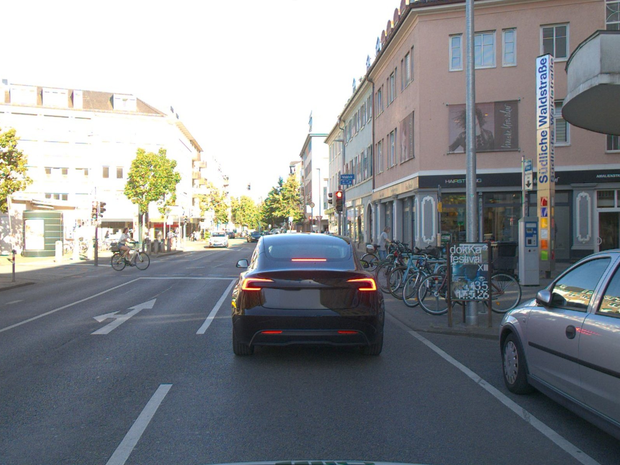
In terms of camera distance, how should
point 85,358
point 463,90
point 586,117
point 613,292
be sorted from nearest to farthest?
point 613,292 < point 85,358 < point 586,117 < point 463,90

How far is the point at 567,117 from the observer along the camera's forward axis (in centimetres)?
1331

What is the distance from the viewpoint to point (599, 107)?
1235cm

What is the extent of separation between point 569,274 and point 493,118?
2380 centimetres

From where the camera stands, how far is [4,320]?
11134 millimetres

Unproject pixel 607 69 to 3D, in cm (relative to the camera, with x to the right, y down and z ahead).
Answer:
(478, -249, 1021)

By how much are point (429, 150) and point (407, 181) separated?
8.88 ft

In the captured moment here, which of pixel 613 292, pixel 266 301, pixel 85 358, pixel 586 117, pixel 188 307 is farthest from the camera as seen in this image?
pixel 586 117

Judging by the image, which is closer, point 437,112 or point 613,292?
point 613,292

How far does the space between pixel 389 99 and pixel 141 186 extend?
756 inches

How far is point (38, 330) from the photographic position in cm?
976

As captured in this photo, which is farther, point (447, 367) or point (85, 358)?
point (85, 358)

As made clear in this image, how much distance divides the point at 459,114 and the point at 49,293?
63.1 ft

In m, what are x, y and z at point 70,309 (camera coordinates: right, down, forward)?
(-4.80, 1.48, 12.41)

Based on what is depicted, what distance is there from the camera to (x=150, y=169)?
4572cm

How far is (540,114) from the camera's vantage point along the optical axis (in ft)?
60.9

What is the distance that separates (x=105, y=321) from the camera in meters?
10.4

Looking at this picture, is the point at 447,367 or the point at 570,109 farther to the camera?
the point at 570,109

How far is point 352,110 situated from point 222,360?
45.1 m

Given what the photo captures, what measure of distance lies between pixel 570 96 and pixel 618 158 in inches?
668

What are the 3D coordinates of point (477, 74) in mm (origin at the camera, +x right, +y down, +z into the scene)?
(2636, -2375, 9912)

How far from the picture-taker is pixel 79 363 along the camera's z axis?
23.3 ft

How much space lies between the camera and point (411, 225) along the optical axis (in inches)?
1242
